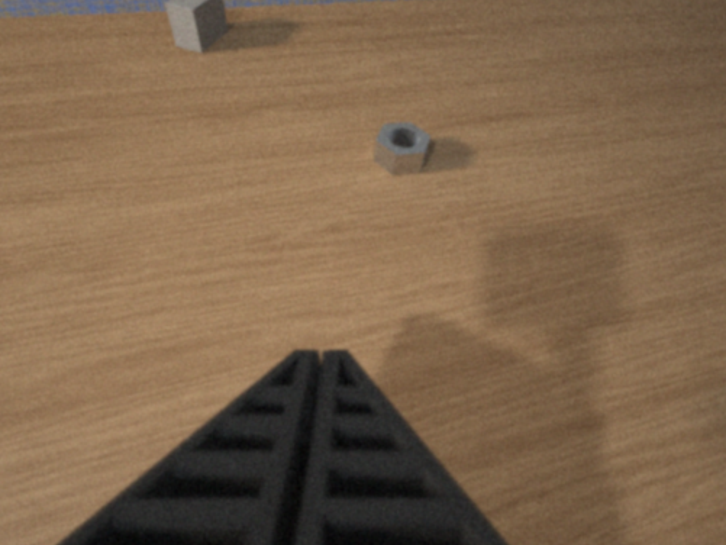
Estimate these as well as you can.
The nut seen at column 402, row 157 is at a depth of twenty-seven centimetres.
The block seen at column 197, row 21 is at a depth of thirty-four centimetres.
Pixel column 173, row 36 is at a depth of thirty-seven centimetres.
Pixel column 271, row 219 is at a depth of twenty-five centimetres.
